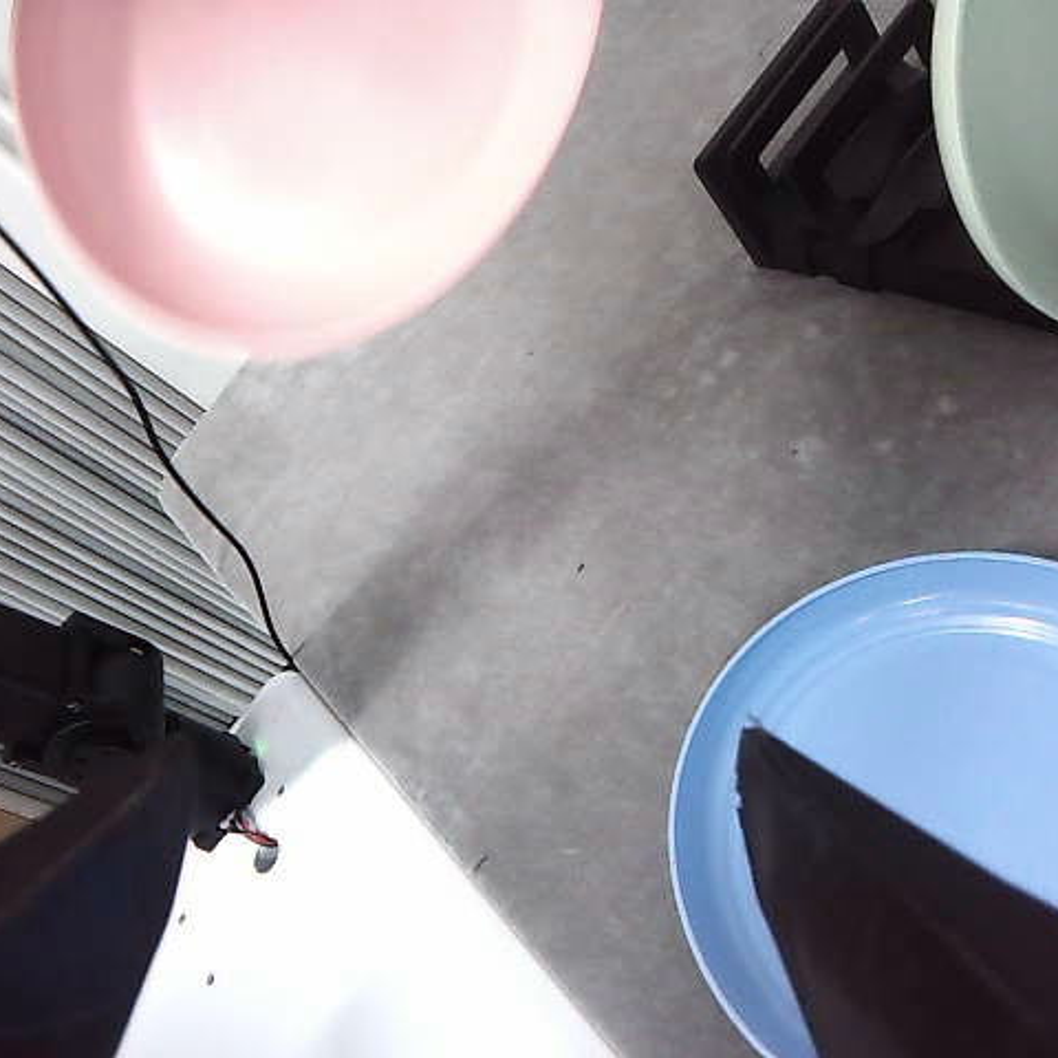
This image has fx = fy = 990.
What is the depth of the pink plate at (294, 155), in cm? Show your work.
Actual span ≈ 15.7 cm
Opposite edges: (38, 179), (538, 179)
Span in the image = 538 − 38 = 500 px
Depth = focal length × actual span ÷ span in the image = 990 × 15.7 ÷ 500 = 31.1 cm
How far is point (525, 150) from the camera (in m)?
0.292
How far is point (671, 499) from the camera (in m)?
0.511
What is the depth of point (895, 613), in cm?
38.7
